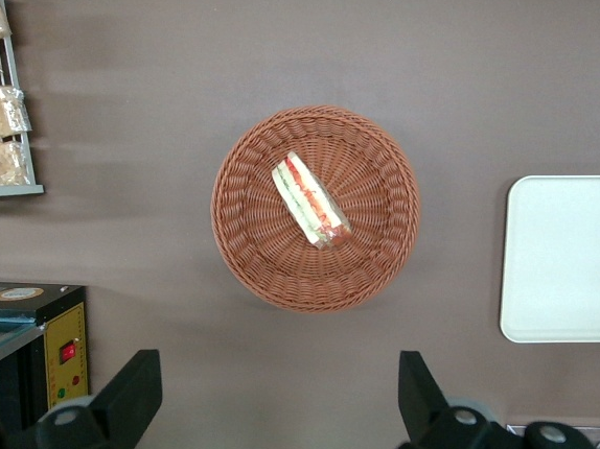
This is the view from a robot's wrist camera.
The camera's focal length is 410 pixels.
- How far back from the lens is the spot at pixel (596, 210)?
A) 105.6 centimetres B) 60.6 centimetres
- B
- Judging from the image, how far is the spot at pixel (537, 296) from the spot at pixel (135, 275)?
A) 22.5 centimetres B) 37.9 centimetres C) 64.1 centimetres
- C
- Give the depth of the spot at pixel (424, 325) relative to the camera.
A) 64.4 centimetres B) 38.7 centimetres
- A
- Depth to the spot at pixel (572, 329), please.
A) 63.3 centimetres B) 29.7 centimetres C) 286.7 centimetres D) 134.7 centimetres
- A
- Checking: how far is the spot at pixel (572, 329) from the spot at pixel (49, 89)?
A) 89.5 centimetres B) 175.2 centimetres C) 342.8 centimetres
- A
